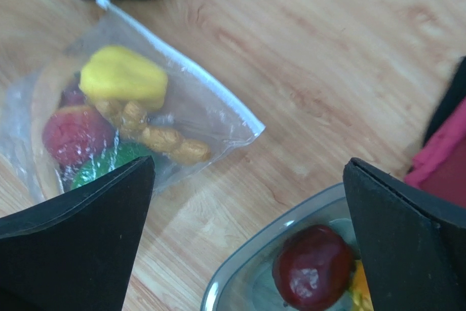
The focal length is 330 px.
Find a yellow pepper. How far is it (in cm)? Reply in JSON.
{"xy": [122, 76], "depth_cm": 35.5}
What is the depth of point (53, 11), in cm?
44.5
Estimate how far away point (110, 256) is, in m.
0.105
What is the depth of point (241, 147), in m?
0.408
